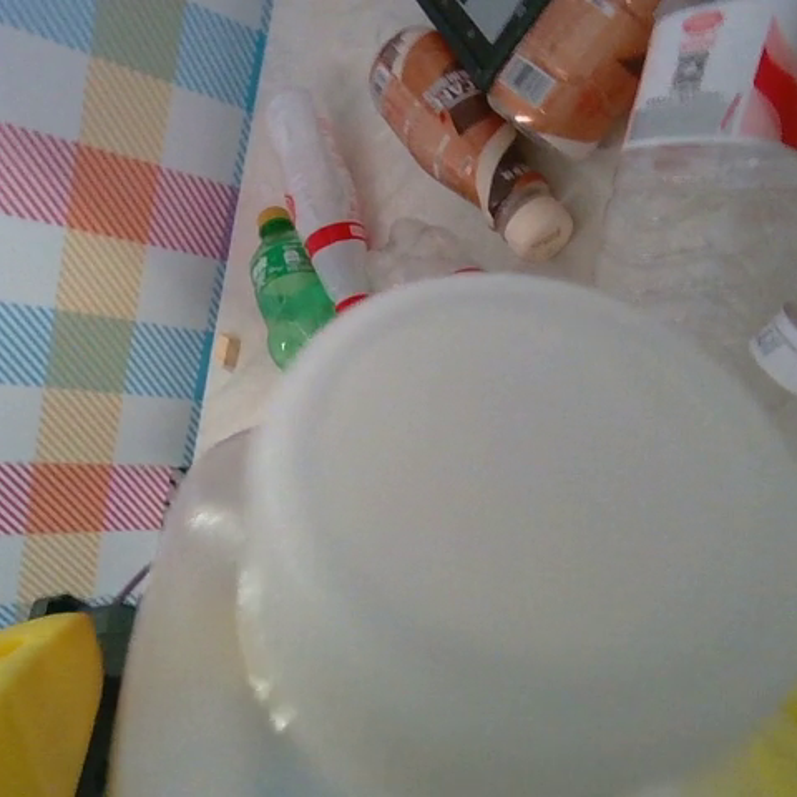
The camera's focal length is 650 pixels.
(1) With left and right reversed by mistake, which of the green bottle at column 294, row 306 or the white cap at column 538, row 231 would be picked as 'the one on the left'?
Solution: the white cap
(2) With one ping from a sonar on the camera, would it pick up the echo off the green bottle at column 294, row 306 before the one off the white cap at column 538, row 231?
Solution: no
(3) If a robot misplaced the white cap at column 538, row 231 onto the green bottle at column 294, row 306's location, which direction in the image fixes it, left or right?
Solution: right
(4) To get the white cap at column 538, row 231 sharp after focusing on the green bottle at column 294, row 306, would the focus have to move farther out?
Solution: no
